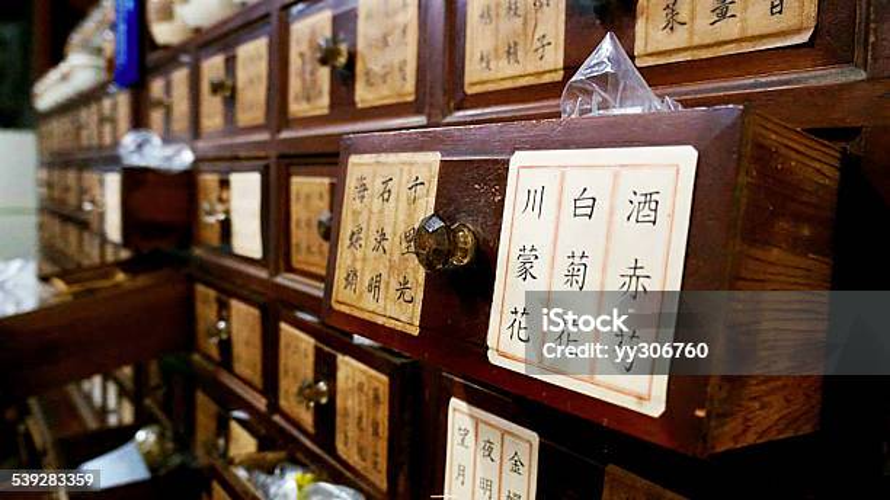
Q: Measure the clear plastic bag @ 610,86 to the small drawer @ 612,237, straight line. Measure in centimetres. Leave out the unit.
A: 10.7
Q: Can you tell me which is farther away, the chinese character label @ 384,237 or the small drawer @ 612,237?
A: chinese character label
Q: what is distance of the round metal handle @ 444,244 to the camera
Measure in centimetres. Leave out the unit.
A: 50.4
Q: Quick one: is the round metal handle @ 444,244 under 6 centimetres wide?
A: Yes.
